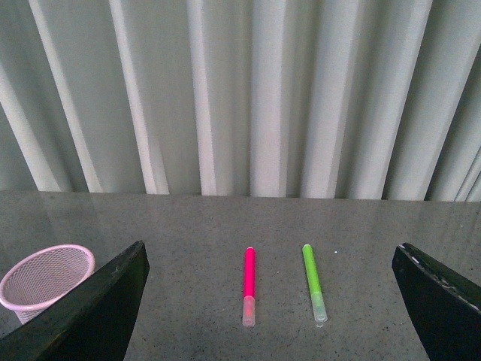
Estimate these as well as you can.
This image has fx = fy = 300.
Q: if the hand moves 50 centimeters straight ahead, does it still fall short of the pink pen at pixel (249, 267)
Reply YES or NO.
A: NO
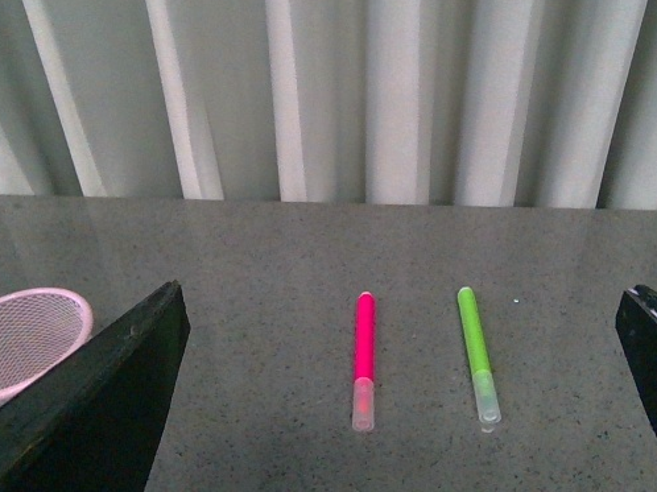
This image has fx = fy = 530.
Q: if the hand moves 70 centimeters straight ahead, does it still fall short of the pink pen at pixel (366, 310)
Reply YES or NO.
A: NO
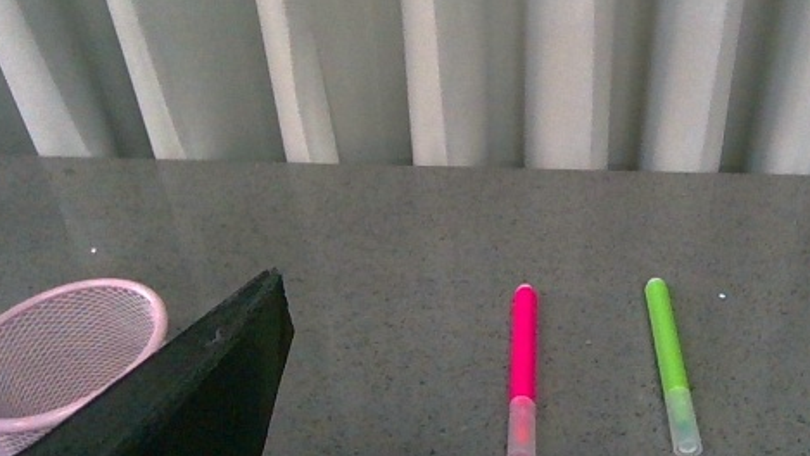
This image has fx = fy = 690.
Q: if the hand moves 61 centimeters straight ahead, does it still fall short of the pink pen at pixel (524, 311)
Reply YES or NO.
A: NO
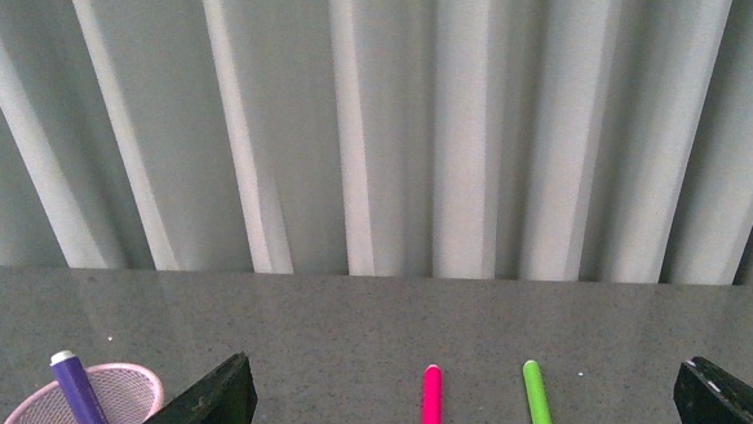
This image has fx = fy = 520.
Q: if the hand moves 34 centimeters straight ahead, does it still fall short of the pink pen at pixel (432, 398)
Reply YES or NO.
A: NO
